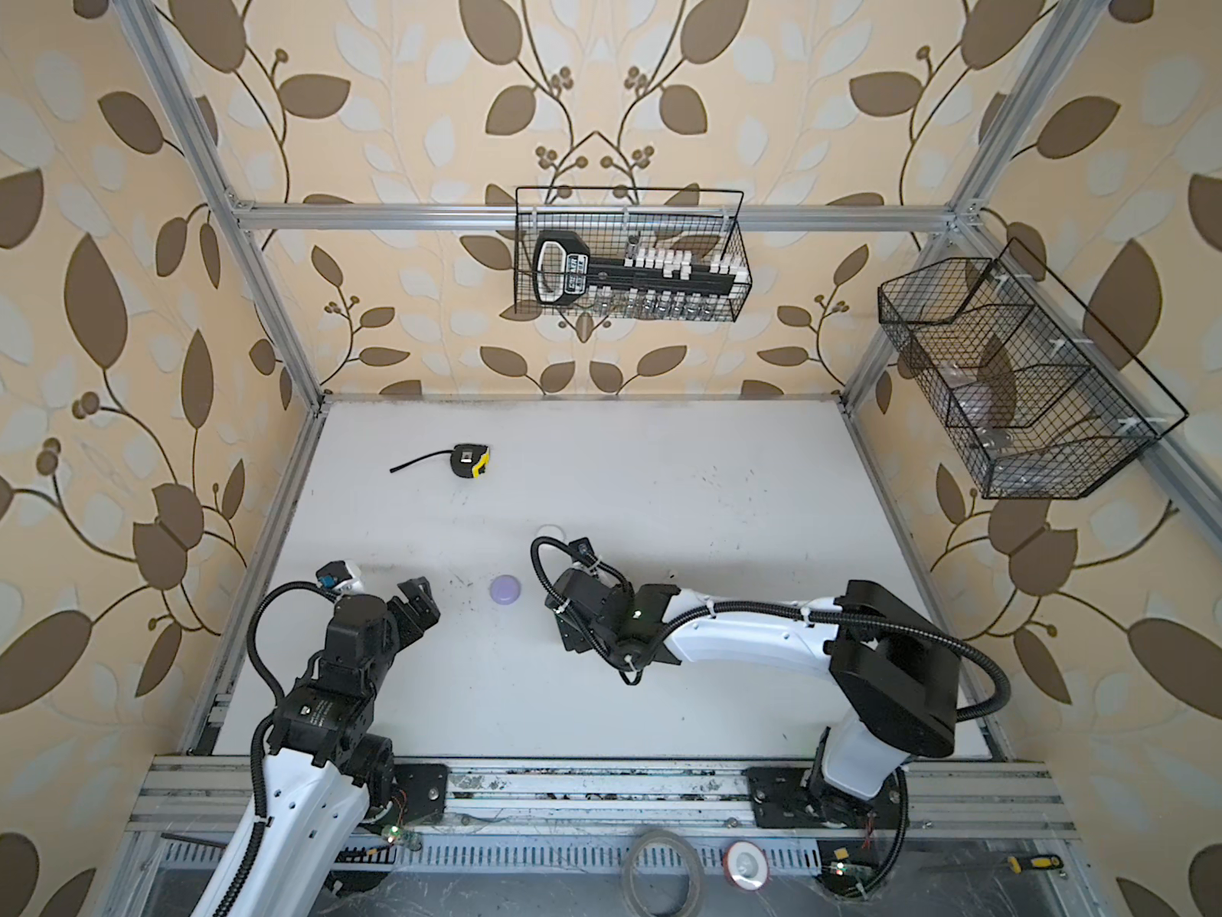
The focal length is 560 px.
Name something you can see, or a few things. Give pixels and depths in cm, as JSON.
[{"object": "white round disc", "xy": [746, 865], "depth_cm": 70.0}, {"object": "black yellow screwdriver", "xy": [1037, 861], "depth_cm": 69.4}, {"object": "grey tape roll", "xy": [636, 847], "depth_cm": 72.7}, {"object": "black yellow tape measure", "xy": [465, 460], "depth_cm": 108.0}]
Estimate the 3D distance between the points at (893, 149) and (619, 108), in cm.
42.6
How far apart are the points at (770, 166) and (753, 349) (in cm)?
37.3
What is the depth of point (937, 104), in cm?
81.8
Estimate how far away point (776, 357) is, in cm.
118.0
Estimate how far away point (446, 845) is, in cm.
71.8
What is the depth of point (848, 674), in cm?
43.7
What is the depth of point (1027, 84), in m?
0.777
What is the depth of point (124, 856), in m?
0.715
